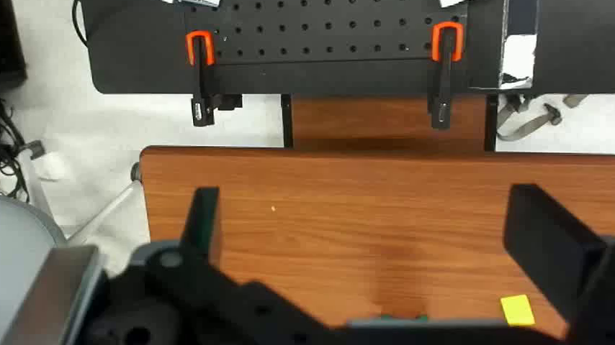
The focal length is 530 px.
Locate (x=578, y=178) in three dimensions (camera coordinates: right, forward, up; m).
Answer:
(0.304, 0.613, -0.006)

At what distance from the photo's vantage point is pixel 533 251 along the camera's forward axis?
0.491 feet

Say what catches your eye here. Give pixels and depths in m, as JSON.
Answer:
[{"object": "pegboard", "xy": [335, 30], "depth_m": 0.564}]

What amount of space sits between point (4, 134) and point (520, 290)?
5.306 feet

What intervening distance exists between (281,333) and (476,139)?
0.774m

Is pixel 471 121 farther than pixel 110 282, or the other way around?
pixel 471 121

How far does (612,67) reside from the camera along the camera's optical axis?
0.532 m

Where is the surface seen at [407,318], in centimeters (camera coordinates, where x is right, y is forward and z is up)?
(13.2, 71.9, -19.2)

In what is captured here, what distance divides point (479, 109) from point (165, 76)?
1.505 feet

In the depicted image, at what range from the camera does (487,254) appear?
66.6cm

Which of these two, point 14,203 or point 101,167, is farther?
point 101,167

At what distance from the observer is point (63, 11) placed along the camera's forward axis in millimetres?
1472

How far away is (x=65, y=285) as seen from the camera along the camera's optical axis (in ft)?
0.326

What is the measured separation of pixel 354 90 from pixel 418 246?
0.737 ft

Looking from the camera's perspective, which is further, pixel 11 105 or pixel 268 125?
pixel 11 105

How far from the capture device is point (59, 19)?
1483 mm

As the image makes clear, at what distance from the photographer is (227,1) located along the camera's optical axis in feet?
1.926

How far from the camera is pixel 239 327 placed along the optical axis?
86 millimetres
